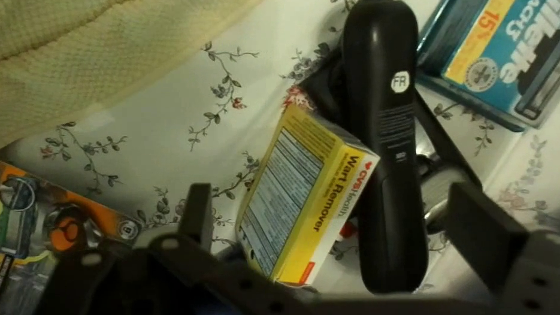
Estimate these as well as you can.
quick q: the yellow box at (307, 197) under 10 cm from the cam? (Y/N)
N

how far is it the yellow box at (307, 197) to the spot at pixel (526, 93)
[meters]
roughly 0.149 m

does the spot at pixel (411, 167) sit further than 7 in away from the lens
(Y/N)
Y

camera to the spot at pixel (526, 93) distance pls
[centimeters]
roughly 27.7 cm

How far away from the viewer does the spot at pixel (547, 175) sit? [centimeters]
roughly 34.2 cm

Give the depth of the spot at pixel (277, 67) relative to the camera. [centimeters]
roughly 29.4 cm

